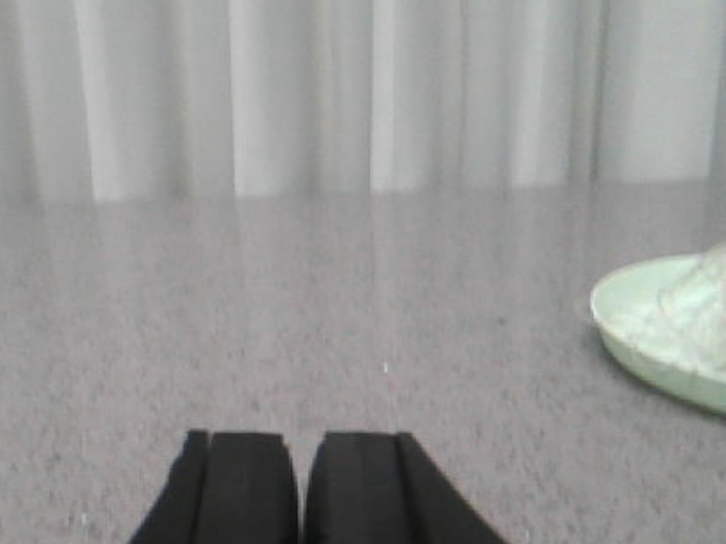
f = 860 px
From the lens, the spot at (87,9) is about 0.74 meters away.
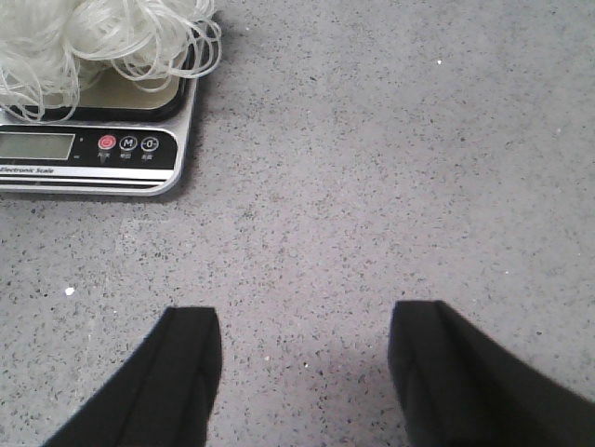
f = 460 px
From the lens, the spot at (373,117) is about 0.36 meters away.
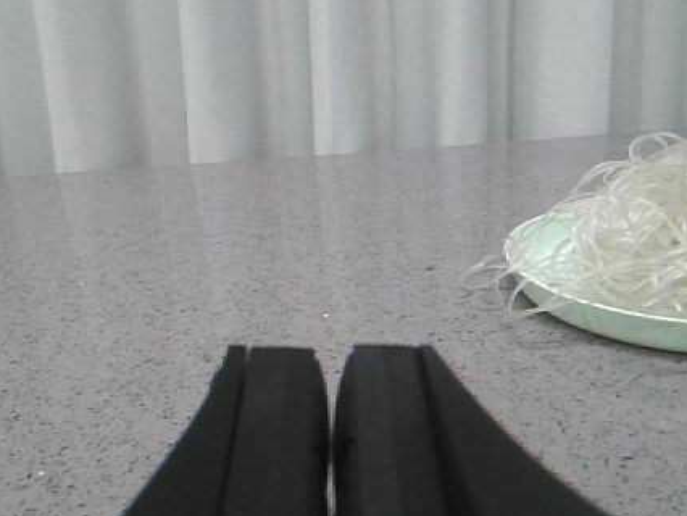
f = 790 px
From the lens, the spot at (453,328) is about 0.40 meters away.
